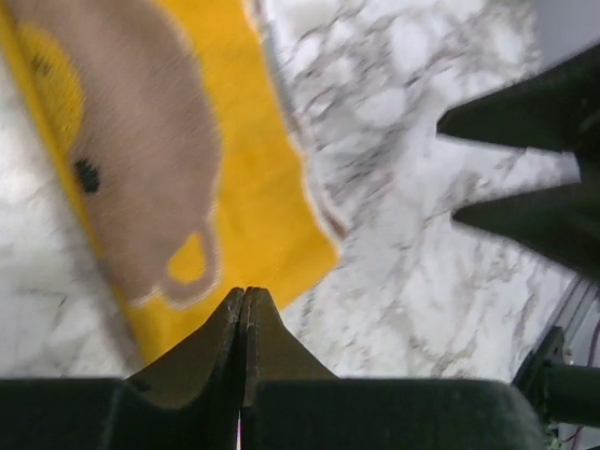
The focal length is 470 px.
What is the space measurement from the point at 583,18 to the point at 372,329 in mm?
595

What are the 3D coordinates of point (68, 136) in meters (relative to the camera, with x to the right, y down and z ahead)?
(-0.077, -0.030, 0.151)

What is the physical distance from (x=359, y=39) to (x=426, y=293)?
0.628 feet

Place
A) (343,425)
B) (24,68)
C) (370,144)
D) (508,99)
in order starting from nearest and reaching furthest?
1. (343,425)
2. (24,68)
3. (508,99)
4. (370,144)

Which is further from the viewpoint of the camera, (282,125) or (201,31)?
(282,125)

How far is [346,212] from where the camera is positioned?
0.963 feet

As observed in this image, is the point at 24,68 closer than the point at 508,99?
Yes

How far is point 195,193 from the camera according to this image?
18.9 cm

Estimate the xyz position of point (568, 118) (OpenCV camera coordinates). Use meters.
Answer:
(0.117, -0.046, 0.212)

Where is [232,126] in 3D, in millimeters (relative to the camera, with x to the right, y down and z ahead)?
(-31, -44, 209)

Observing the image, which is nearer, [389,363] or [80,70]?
[80,70]

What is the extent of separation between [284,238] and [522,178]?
1.413 ft

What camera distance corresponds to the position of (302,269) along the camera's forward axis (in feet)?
0.772

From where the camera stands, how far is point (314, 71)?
0.932 feet

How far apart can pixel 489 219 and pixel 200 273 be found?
117 mm

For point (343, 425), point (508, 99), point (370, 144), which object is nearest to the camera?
point (343, 425)

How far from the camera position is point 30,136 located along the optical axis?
15.9 cm

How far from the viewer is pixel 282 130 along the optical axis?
0.233 meters

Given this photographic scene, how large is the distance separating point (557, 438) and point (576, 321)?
0.626 feet

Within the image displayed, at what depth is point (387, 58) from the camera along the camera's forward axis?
350mm

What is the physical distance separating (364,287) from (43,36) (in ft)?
0.731

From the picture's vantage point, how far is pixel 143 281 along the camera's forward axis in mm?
170

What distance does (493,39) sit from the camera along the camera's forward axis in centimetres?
52.9
